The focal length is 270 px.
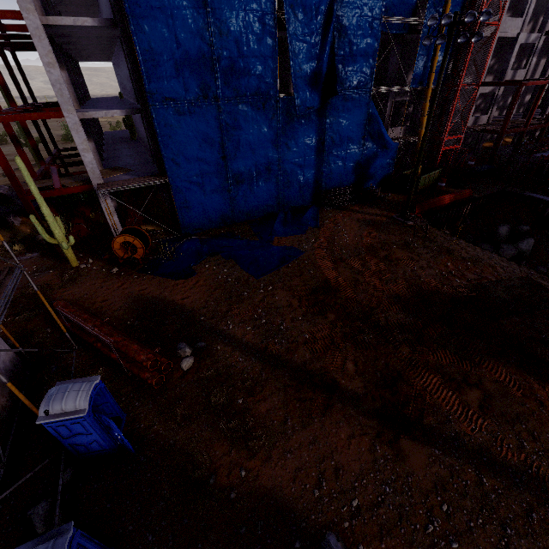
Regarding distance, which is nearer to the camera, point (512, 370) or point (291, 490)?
point (291, 490)

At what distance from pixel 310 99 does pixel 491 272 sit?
606 inches

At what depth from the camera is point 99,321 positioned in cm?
1200

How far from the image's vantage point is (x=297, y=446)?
8211mm

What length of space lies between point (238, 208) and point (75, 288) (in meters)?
11.4

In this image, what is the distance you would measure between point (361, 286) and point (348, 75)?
1544 cm

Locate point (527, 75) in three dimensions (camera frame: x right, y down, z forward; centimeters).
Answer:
(2781, -2196, 3022)

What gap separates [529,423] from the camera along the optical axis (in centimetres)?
852

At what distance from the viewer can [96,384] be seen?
770 cm

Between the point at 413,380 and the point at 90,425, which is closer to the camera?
the point at 90,425

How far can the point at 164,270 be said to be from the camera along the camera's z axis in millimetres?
16156

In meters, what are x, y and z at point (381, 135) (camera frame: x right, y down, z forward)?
(8.81, -11.43, 22.64)

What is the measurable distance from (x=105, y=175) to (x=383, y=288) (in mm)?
19288

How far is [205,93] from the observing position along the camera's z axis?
1598cm

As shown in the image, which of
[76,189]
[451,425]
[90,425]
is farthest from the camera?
[76,189]

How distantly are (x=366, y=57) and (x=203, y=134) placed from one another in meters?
12.8

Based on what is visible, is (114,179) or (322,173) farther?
(322,173)

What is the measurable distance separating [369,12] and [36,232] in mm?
27963

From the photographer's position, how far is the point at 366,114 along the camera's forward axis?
21.5 metres

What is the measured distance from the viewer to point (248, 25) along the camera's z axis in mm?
15273

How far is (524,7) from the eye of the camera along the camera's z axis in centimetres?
2586

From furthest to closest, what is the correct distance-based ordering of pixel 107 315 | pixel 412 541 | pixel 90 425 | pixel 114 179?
1. pixel 114 179
2. pixel 107 315
3. pixel 90 425
4. pixel 412 541

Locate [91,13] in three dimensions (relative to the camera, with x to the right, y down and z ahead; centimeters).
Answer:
(-2006, -2861, 3006)
